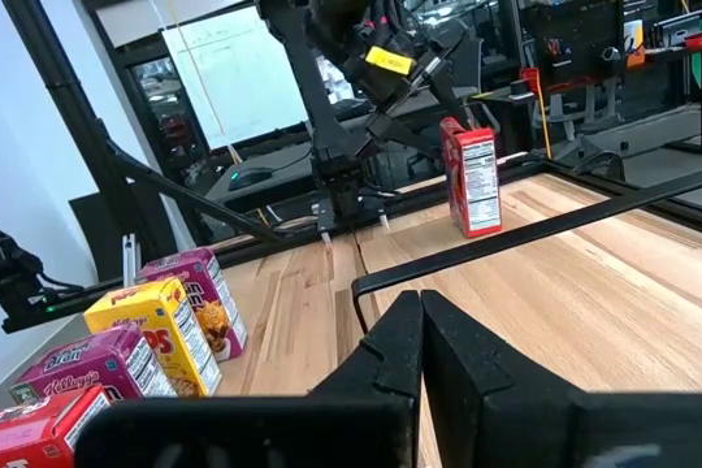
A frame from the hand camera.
If the magenta-purple box at (191, 265) were slid sideways to the nearer side edge of the photo, which edge would it reach, right or left?
[A] left
[B] right
-> [A] left
Is it true that the magenta-purple box at (191, 265) is anywhere but the left half of the image?
[A] no
[B] yes
-> [A] no
